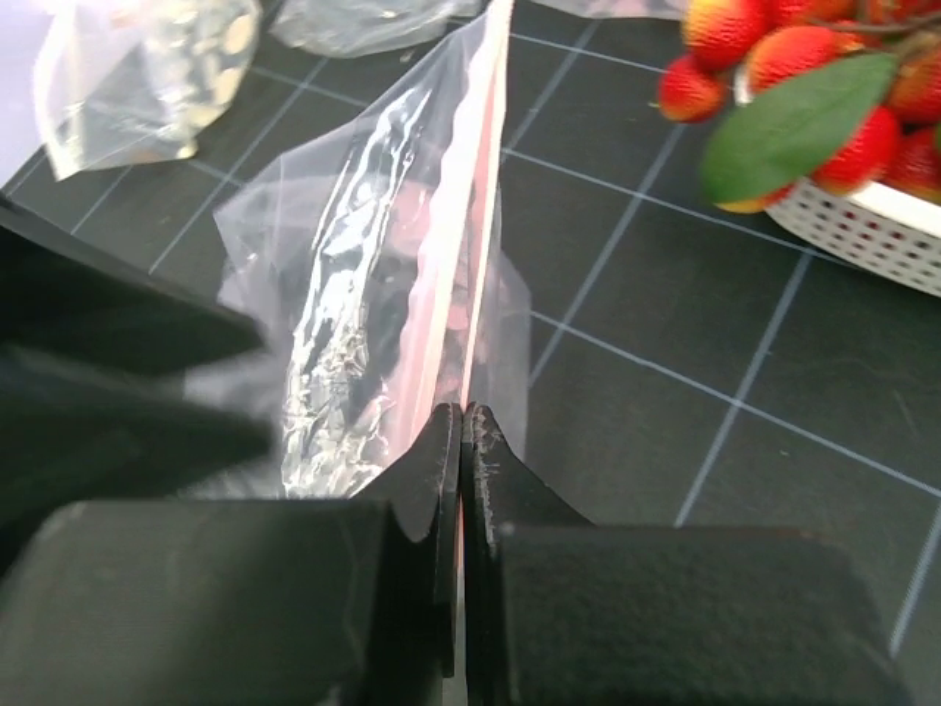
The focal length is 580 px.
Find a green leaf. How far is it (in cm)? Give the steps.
Position in the image: (775, 138)
Edges: (776, 86), (821, 162)
Span in pixels = √((821 - 776)² + (162 - 86)²) = 88 px
Real span ≈ 3.7 cm
Distance = focal length × real span / span in pixels = 580 × 3.7 / 88 = 24.4 cm
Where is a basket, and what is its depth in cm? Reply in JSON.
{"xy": [879, 228], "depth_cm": 28.1}
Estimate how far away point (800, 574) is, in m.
0.032
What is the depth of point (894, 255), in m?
0.292
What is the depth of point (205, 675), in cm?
2.8
